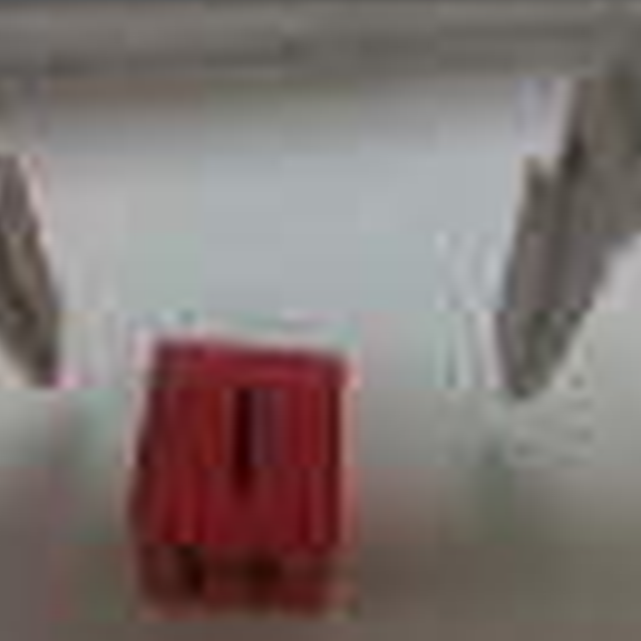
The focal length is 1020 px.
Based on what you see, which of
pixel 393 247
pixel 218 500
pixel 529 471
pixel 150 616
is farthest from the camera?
pixel 393 247

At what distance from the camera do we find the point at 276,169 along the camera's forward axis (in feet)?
0.857

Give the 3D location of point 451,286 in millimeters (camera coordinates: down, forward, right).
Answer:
(-8, 245, 31)

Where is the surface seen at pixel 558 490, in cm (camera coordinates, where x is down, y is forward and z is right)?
(3.6, 21.8, 5.0)

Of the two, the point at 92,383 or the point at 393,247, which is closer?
the point at 92,383

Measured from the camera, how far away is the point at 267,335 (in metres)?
0.233

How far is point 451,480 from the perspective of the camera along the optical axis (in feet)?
0.712

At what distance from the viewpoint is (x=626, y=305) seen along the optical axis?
247mm

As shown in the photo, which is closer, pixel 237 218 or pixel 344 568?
pixel 344 568

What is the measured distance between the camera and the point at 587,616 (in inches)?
7.98

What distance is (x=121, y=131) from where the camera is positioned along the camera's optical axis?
10.43 inches

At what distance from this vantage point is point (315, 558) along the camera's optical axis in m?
0.177

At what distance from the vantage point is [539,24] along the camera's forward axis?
0.296 meters

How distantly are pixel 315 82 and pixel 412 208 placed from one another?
0.162 feet

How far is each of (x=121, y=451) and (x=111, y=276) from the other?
45mm

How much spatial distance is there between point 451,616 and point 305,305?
78mm

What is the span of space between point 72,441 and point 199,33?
0.122 meters

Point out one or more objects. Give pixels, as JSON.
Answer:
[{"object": "red cube", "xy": [247, 461]}]
